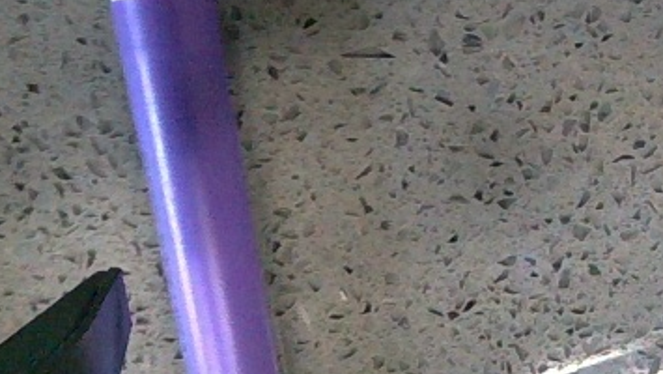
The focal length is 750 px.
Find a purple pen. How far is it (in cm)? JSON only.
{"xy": [161, 8], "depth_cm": 10.9}
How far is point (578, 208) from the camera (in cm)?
12.9
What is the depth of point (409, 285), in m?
0.13
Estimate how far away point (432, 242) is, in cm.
12.9
